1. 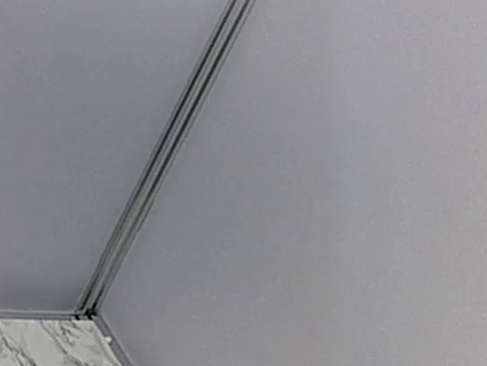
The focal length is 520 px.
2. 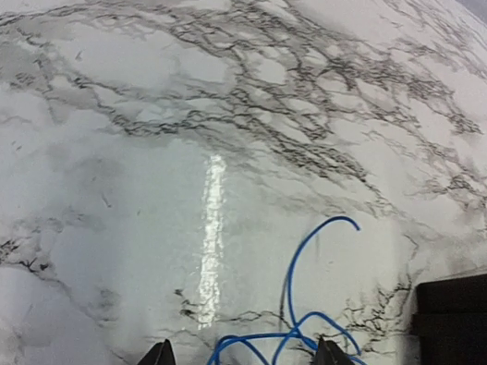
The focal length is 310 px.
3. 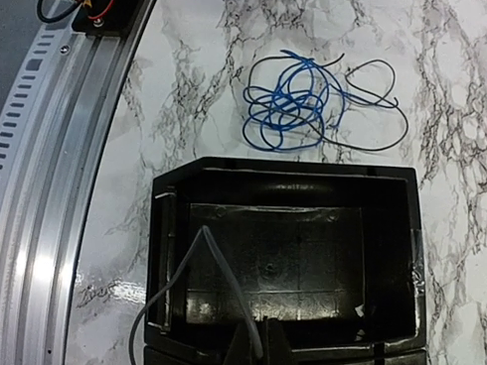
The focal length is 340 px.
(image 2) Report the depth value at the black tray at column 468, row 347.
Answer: Approximately 4.9 inches.
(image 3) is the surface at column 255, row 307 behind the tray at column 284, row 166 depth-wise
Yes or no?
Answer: Yes.
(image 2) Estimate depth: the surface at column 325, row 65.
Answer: Approximately 8.5 inches.
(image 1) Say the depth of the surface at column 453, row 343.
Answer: Approximately 22.3 inches.
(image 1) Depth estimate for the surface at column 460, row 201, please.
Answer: Approximately 23.4 inches.
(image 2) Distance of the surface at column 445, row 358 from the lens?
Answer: Approximately 5.5 inches.
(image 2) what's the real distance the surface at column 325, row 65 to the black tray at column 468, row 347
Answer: Approximately 8.2 inches.
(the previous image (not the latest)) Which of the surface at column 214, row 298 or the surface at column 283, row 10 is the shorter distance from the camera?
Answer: The surface at column 214, row 298.
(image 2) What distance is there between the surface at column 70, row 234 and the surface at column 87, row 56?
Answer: Approximately 4.1 inches.
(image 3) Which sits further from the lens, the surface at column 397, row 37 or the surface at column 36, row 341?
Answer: The surface at column 397, row 37.
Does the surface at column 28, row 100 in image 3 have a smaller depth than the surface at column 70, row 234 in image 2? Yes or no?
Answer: No.
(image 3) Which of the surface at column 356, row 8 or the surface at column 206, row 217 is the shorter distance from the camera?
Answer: The surface at column 206, row 217.
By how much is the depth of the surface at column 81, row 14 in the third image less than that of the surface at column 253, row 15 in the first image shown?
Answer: 22.0 inches.
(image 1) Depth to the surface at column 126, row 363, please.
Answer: Approximately 35.3 inches.
